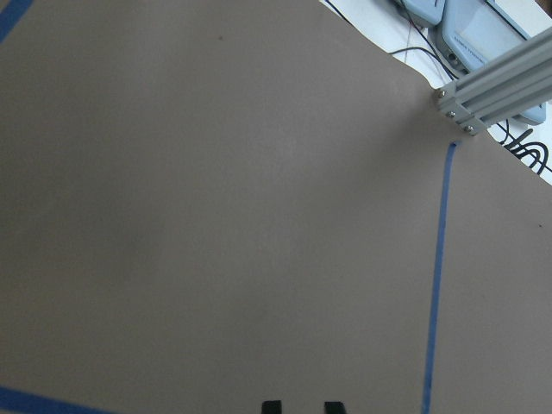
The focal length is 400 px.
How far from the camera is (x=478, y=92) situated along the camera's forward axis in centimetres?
41.7

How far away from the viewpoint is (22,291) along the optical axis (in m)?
0.211

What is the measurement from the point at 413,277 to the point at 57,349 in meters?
0.289

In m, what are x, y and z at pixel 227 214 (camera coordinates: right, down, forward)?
(-0.035, 0.004, 0.287)

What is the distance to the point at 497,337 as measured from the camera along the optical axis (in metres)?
0.411

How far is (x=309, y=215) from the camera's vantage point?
32.5 centimetres

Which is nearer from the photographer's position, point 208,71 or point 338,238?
point 208,71

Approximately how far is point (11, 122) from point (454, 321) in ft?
1.278

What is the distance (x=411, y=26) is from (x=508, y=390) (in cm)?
56.0

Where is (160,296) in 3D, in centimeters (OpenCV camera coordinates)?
(-7.1, 5.4, 24.8)

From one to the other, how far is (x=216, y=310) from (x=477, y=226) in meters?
0.321

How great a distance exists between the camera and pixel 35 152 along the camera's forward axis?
0.232 m

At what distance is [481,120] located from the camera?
17.78 inches

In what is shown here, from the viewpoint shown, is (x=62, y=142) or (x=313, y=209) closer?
(x=62, y=142)

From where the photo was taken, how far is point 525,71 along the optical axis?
382 mm

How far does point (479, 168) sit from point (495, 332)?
187 mm

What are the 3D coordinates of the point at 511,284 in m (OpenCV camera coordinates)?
(0.265, 0.084, 0.451)

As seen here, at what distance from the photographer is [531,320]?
0.454m

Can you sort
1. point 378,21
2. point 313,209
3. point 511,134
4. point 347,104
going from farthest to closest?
1. point 511,134
2. point 378,21
3. point 347,104
4. point 313,209

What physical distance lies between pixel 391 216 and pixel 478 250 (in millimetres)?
131

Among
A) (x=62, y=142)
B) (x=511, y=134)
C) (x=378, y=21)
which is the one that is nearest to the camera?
(x=62, y=142)

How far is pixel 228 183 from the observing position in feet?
0.965

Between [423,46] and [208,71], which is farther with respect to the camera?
[423,46]
